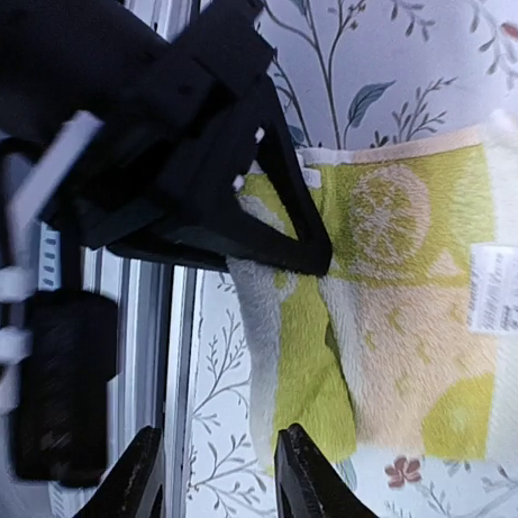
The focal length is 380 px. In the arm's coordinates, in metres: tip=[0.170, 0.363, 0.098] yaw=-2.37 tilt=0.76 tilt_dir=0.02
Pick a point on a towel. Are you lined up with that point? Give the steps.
Towel: at (405, 316)
Going straight down, the gripper lands at: (319, 372)
Offset right in the image ≈ 0.036 m
Offset up in the image ≈ 0.024 m
Image right, in the arm's axes = (cos(yaw), sin(yaw)) = (cos(-2.37), sin(-2.37)) = (-0.717, -0.697)
Image up, in the arm's axes = (-sin(yaw), cos(yaw)) = (0.697, -0.717)
Move = offset right × image right + offset up × image up = 0.036 × (-0.717, -0.697) + 0.024 × (0.697, -0.717) = (-0.009, -0.042) m
New position = tip + move = (0.170, 0.363) + (-0.009, -0.042) = (0.161, 0.321) m
Length of the move = √((-0.009)² + (-0.042)²) = 0.043 m
Lined up (within 0.02 m)? 0.043 ≥ 0.02, so no
